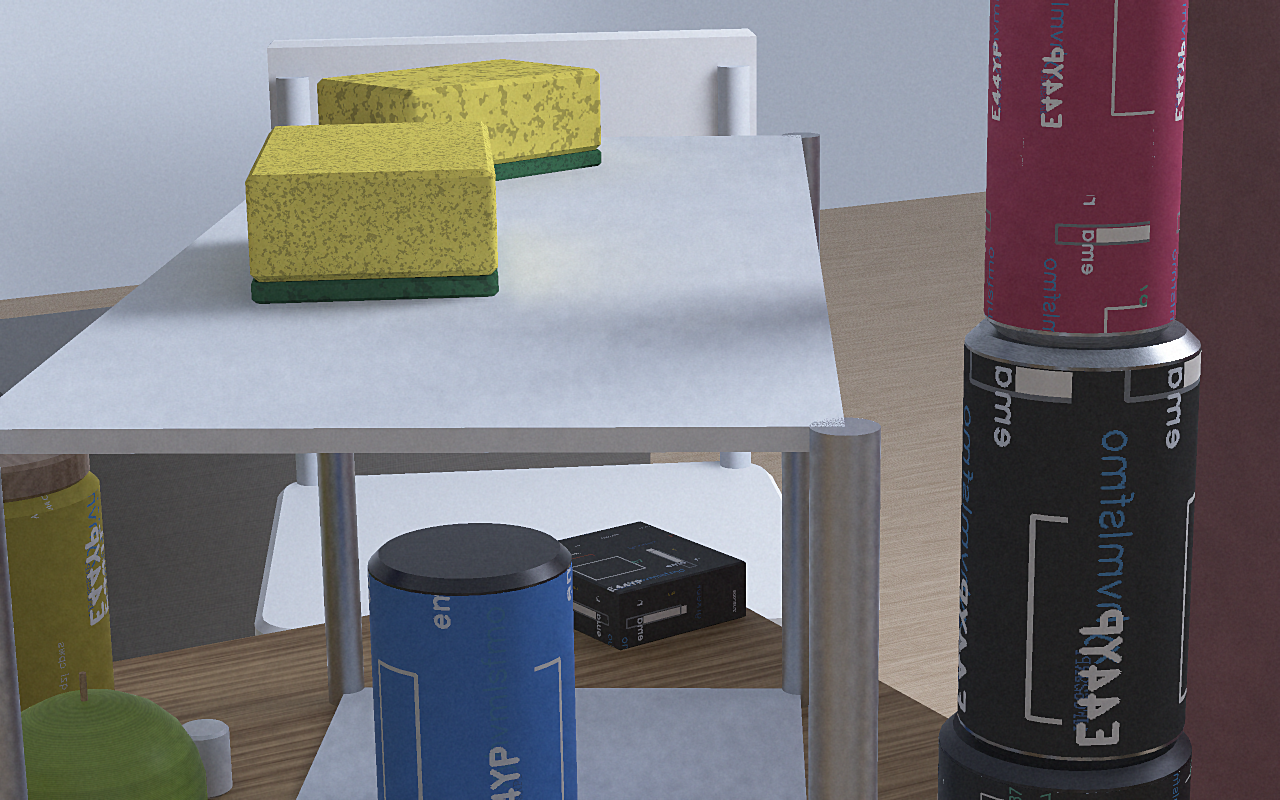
**Question:** The box seen at (650, 585) vs the can seen at (1077, 546), which is nearer the lens? Format: JSON
**Answer:** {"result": "can"}

**Question:** Need the farther of the sponge seen at (373, 213) and the spot at pixel (20, 677) from the camera. Format: JSON
**Answer:** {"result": "spot at pixel (20, 677)"}

**Question:** What's the camera depth reading for the spot at pixel (510, 494) (metres)? A rough figure will do. Format: JSON
**Answer:** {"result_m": 2.08}

**Question:** Can you tell me which is farther away, the spot at pixel (731, 145) or the spot at pixel (448, 271)? Format: JSON
**Answer:** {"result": "spot at pixel (731, 145)"}

**Question:** Find the depth of the spot at pixel (719, 755). In metres, please. A rough figure will do. Format: JSON
**Answer:** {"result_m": 0.96}

